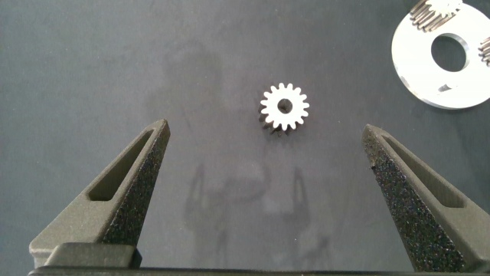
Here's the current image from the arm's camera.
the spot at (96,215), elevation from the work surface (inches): 8
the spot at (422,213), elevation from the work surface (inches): 8
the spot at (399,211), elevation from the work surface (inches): 7
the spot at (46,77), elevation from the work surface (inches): 0
